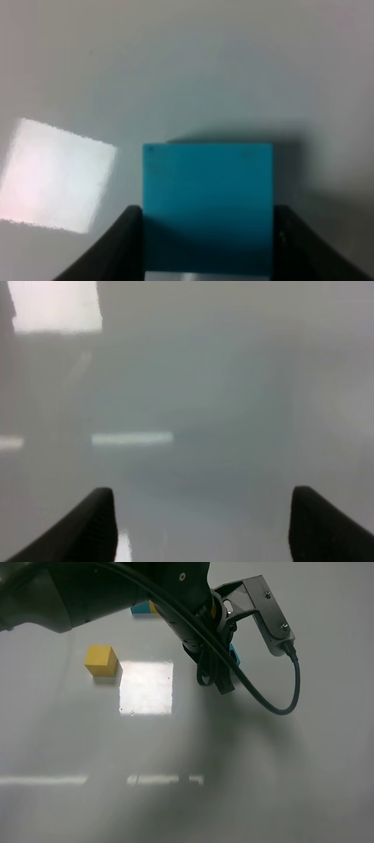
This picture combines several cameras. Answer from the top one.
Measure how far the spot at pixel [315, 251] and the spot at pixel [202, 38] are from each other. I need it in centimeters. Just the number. 11.0
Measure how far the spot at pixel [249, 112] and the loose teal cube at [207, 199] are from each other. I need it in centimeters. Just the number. 5.6
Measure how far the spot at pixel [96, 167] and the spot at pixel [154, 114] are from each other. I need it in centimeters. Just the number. 4.0
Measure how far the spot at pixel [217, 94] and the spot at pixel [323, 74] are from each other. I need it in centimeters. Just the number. 5.3
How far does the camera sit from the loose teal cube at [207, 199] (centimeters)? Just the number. 10.7
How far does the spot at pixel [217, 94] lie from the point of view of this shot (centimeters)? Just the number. 14.7
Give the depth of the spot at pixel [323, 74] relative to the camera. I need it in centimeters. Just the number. 14.5
